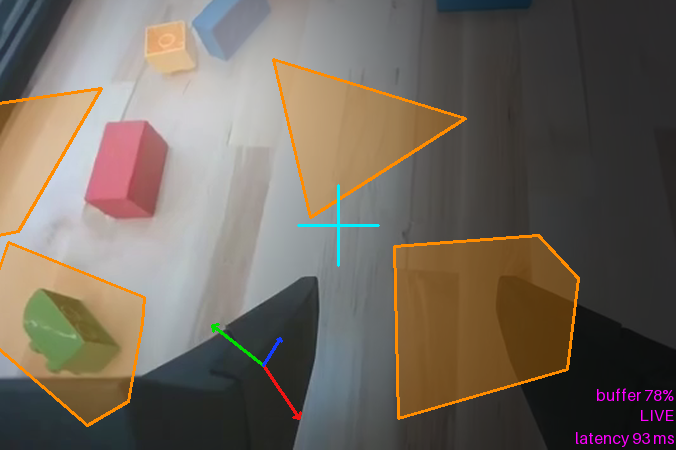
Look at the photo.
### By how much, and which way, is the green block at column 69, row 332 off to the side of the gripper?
Left 6.9 inches

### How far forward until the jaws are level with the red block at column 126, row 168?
6.5 inches

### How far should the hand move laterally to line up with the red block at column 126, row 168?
Left 6.6 inches

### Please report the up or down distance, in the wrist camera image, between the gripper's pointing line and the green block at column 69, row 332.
Down 3.0 inches

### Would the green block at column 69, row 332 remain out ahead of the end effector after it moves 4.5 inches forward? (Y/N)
N

